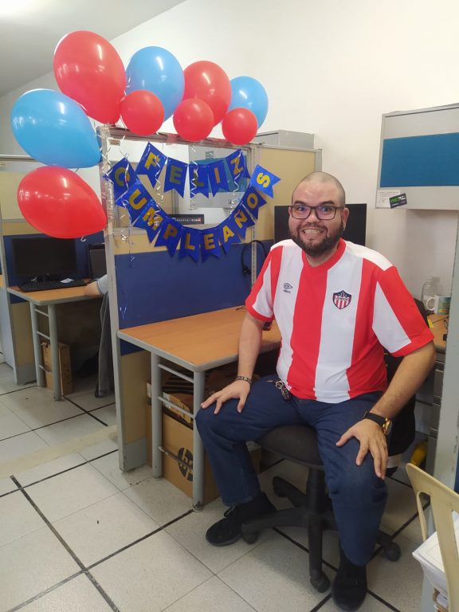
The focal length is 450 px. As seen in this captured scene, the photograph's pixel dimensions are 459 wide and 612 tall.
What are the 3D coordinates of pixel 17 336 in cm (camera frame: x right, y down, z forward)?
(-160, 23, 337)

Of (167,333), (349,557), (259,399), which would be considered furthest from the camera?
(167,333)

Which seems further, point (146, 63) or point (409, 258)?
point (409, 258)

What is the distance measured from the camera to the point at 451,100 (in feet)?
7.72

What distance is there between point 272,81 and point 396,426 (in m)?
2.72

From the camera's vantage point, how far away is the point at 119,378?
7.16 ft

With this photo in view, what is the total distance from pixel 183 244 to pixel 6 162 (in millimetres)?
2402

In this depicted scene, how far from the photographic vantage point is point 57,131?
1715 millimetres

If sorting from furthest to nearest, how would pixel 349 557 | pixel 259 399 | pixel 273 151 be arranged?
pixel 273 151 → pixel 259 399 → pixel 349 557

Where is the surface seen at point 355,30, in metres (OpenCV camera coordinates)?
(0.77, -1.68, 2.72)

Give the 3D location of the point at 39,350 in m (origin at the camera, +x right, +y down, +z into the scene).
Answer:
(-1.39, 0.32, 3.26)

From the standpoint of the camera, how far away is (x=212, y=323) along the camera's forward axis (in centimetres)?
226

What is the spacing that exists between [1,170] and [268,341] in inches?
101

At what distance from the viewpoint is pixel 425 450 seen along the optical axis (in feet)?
7.43

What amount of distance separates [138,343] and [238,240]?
2.93ft

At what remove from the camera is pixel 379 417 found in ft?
4.83

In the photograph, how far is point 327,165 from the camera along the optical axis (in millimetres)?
2994

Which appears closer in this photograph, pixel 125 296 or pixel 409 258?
pixel 125 296

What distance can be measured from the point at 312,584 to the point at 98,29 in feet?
16.6

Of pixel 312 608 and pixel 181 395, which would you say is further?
pixel 181 395

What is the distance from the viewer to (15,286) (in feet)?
10.8

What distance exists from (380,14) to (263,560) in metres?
2.90

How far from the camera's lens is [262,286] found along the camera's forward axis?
1.90 metres
